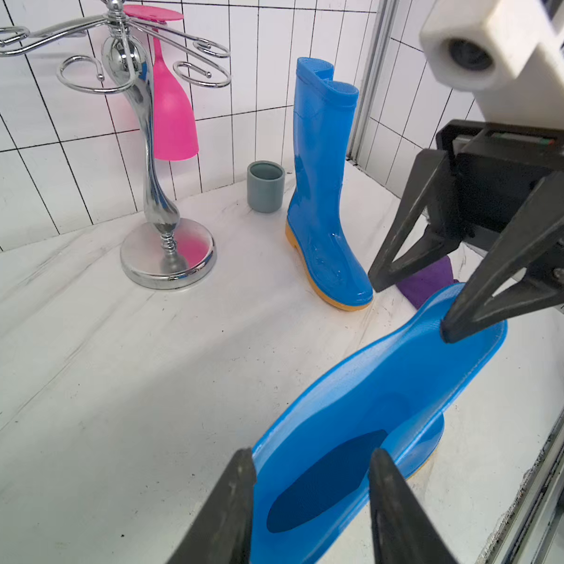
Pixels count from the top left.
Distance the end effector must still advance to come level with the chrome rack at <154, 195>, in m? 0.370 m
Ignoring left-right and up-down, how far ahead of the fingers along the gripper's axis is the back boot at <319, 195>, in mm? 425 mm
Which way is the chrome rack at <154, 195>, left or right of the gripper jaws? Left
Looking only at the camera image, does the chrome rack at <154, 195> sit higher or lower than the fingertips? Higher
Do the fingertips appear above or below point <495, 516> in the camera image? Above
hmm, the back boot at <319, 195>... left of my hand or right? Right
